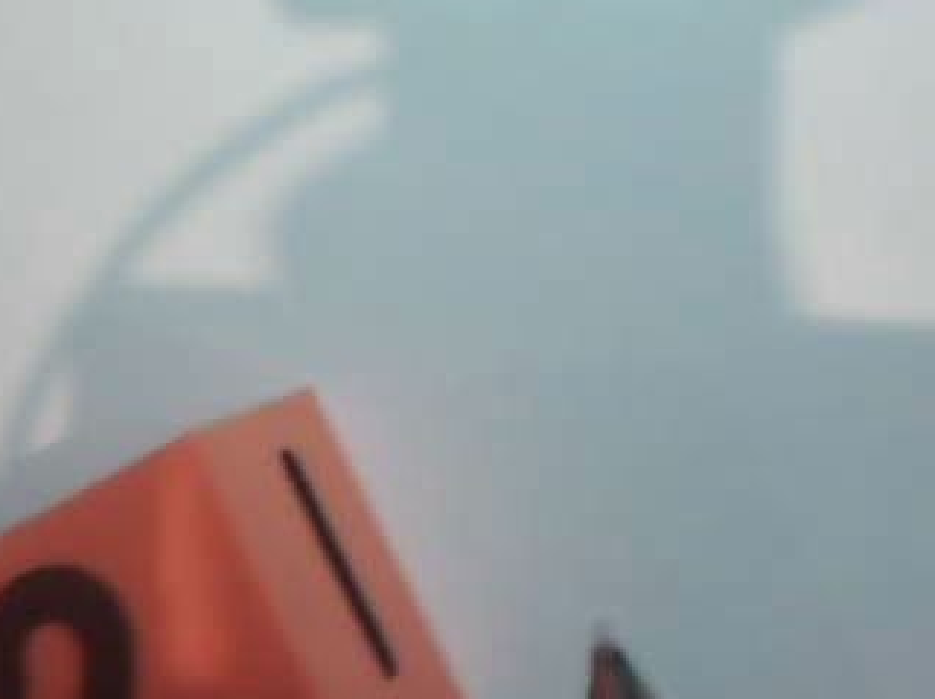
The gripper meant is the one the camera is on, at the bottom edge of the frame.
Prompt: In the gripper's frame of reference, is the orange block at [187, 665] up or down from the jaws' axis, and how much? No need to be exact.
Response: Down by 40 mm.

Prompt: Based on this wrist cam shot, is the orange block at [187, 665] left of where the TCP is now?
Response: yes

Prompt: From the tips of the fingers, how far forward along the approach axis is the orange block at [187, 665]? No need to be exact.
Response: About 32 mm.

